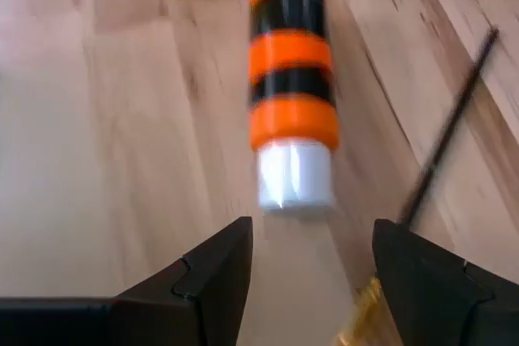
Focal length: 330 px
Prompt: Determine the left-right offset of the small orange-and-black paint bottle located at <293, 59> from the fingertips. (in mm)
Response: 8 mm to the left

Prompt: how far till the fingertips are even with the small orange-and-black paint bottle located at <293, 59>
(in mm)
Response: 25 mm

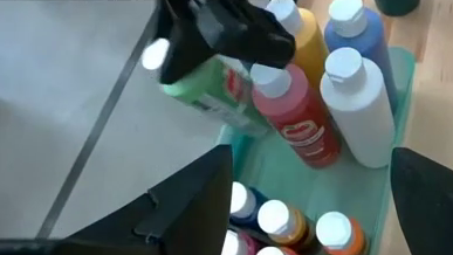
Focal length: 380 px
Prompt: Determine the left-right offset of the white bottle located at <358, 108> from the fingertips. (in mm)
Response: 48 mm to the right

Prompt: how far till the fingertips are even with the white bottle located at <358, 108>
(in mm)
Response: 167 mm

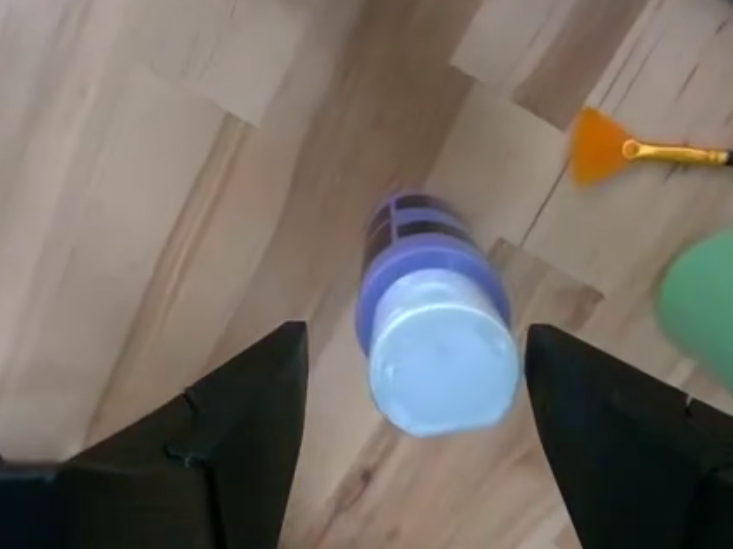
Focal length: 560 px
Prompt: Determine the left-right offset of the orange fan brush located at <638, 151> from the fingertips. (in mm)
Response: 79 mm to the right

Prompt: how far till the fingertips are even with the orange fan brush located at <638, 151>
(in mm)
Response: 86 mm

